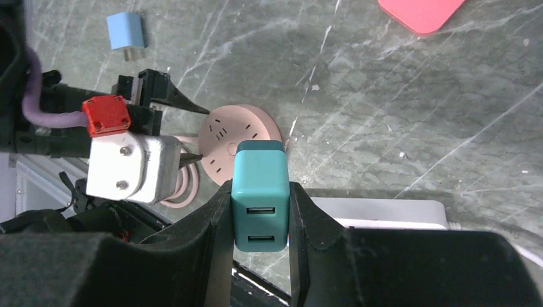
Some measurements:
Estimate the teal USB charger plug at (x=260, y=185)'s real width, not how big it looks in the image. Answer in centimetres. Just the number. 2.4
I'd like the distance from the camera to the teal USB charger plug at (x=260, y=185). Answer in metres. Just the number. 0.121
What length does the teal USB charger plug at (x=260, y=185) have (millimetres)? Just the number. 55
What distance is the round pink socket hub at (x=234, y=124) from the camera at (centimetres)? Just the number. 31.3
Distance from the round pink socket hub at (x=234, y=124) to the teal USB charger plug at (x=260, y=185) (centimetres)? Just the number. 20.2
